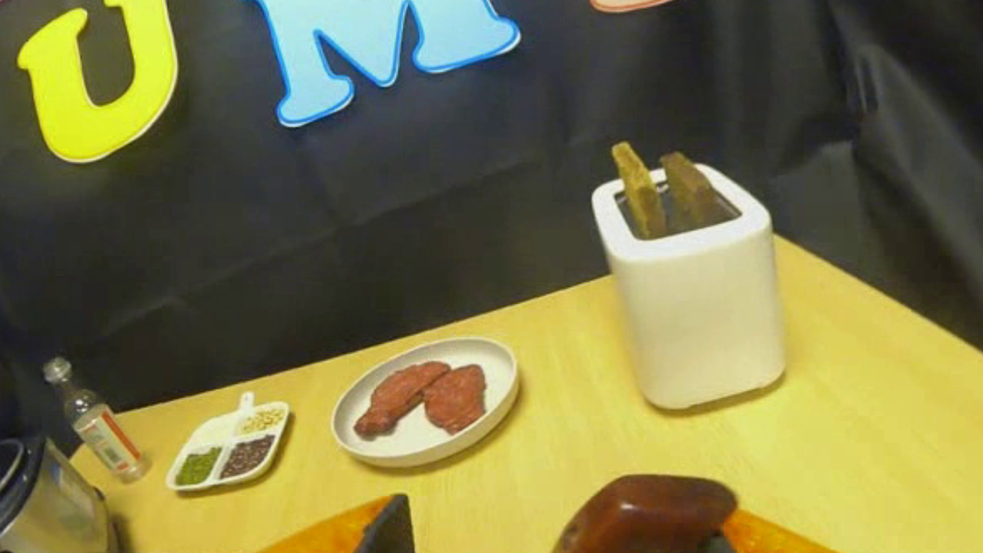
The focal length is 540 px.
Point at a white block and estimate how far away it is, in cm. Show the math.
Position in the image: (692, 289)
Edge pixels: (622, 301), (773, 262)
Span in pixels = sqrt((773 - 622)^2 + (301 - 262)^2) = 156 px
Real span ≈ 11.0 cm
Distance from the camera = focal length * real span / span in pixels = 540 * 11.0 / 156 = 38.1 cm
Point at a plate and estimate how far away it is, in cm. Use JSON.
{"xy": [425, 403], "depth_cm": 51.4}
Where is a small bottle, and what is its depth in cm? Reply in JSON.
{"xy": [99, 440], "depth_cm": 46.8}
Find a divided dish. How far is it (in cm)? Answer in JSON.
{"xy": [228, 445], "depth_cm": 52.8}
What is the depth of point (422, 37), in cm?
68.6
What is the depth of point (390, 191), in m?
0.75
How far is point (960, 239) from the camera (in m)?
0.62
